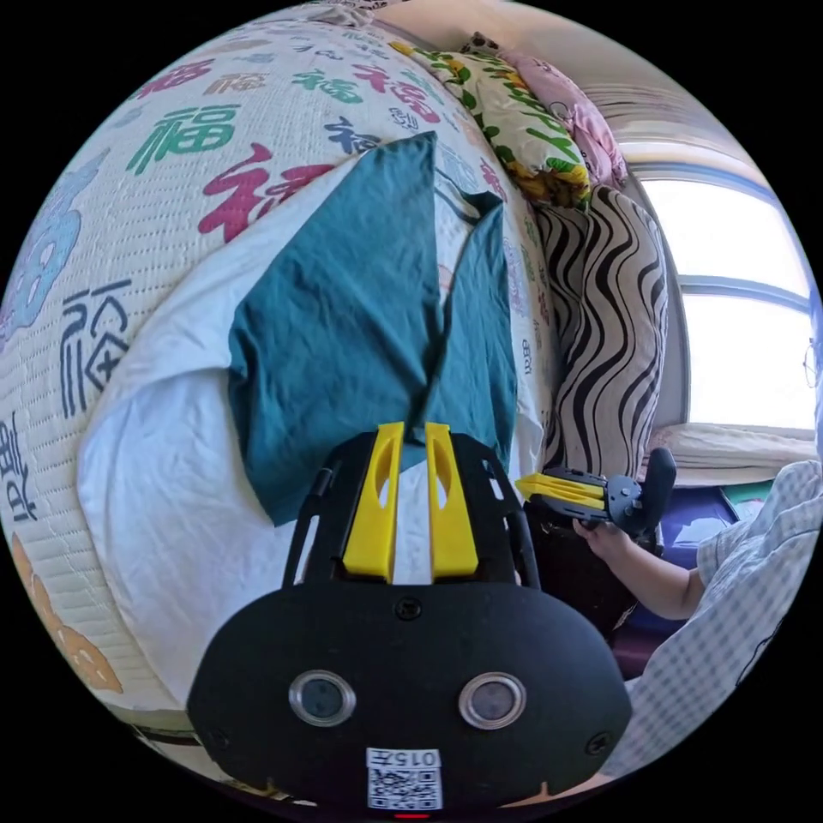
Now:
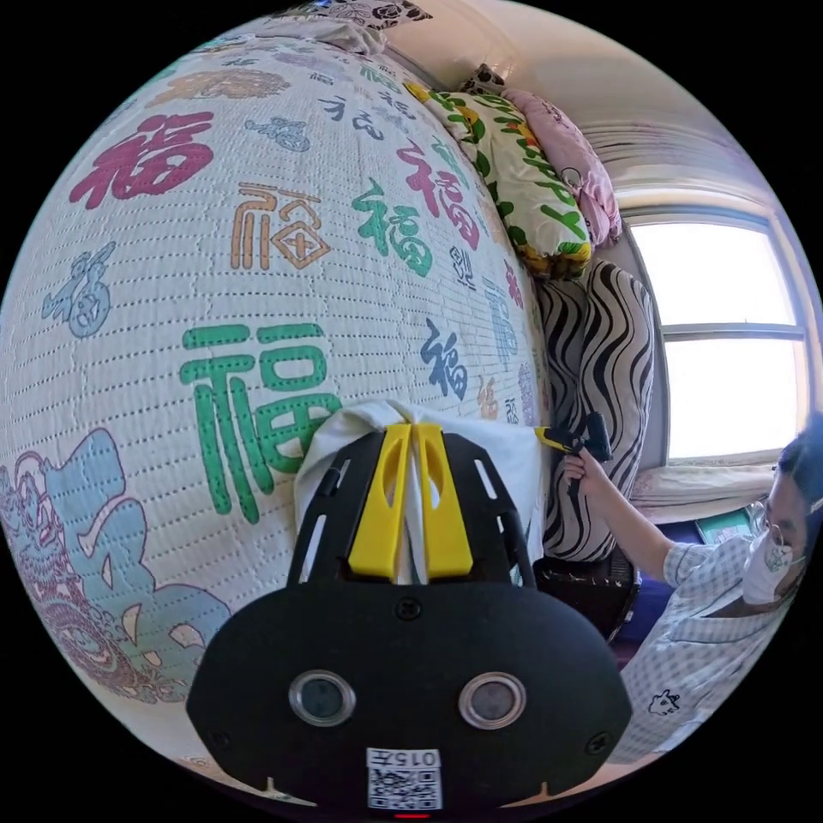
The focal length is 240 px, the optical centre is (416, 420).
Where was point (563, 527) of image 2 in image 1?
[567, 458]
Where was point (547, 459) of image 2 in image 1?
[545, 372]
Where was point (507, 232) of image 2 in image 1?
[495, 152]
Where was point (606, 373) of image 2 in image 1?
[610, 279]
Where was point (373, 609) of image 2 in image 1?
on the gripper
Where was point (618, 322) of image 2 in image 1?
[619, 232]
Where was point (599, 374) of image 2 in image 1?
[602, 281]
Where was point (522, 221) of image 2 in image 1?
[508, 140]
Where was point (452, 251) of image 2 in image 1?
[393, 109]
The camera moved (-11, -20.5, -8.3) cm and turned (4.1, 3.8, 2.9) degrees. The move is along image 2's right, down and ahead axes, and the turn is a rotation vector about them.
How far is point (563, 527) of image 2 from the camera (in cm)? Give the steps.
In image 1: (567, 458)
Lens distortion: too large to triangulate
Estimated depth ≈ 59.6 cm
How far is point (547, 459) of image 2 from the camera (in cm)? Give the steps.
In image 1: (545, 372)
Lens distortion: too large to triangulate
Estimated depth ≈ 63.2 cm
